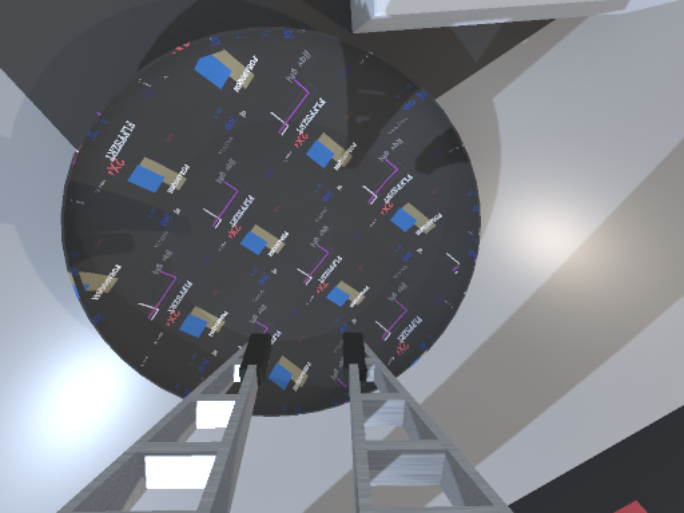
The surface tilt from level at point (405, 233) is 21°.
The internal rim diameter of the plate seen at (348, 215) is 0.19 m.
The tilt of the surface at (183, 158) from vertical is 67°.
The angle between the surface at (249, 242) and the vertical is 90°.
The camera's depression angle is 65°.
